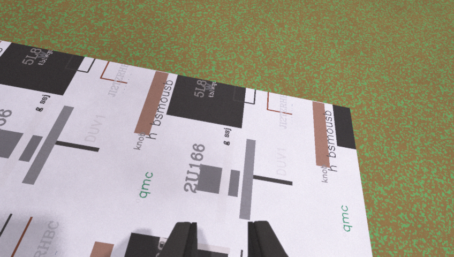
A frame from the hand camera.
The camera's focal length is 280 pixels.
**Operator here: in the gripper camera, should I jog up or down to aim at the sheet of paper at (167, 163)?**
It's up.

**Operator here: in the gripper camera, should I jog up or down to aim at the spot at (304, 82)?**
It's up.

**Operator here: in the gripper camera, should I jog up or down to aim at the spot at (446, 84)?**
It's up.

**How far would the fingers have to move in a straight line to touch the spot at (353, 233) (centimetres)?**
It measures 9 centimetres.

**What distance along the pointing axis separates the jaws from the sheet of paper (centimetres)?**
About 6 centimetres, forward only.

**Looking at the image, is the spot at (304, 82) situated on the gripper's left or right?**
Easy: right.

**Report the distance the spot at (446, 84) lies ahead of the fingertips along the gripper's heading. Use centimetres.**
14 centimetres.

